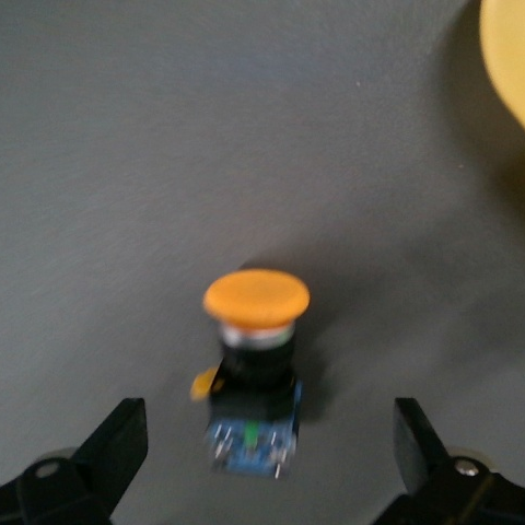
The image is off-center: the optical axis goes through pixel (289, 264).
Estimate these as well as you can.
Camera-frame coordinates of the orange-yellow-capped button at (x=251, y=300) (x right, y down, z forward), in cm? Answer: (-1.4, 1.3, 15.0)
